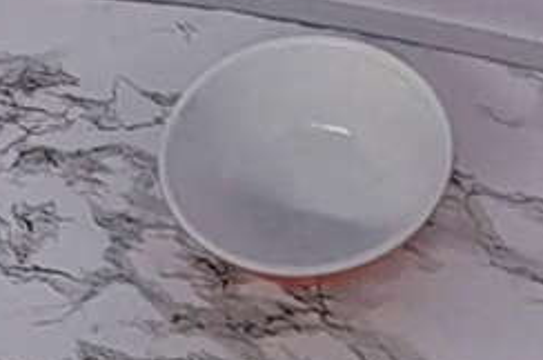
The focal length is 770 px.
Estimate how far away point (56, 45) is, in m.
0.412
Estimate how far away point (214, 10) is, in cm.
41.5
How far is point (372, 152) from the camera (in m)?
0.333
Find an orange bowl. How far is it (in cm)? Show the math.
Position in the image: (305, 152)
Edge pixels: (159, 155), (452, 155)
Apparent size = 452 - 159 = 293 px
Physical size ≈ 11.8 cm
Depth = focal length · physical size / apparent size = 770 · 11.8 / 293 = 31.0 cm
